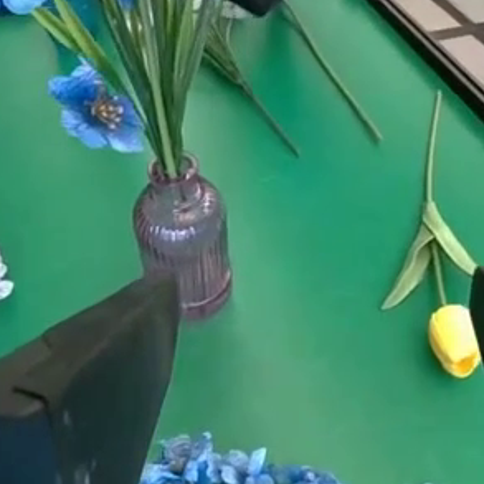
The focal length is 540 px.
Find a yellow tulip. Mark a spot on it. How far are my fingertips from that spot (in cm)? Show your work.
Where the fingertips would meet: pixel (328, 295), depth ≈ 10.9 cm
Yellow tulip: pixel (453, 339), depth ≈ 35.9 cm
Ahead = object depth − fingertip depth = 35.9 − 10.9 = 25.0 cm
Right of the fingertips ≈ 10.8 cm
Down from the fingertips ≈ 7.2 cm
Distance = √(ahead² + right² + down²) = √(25.0² + 10.8² + 7.2²) = 28.2 cm
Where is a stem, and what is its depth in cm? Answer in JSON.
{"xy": [431, 147], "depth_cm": 53.1}
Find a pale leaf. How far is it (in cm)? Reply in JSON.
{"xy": [413, 271], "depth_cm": 42.4}
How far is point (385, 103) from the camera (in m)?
0.583
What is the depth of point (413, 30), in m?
0.666
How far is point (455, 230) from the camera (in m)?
0.462
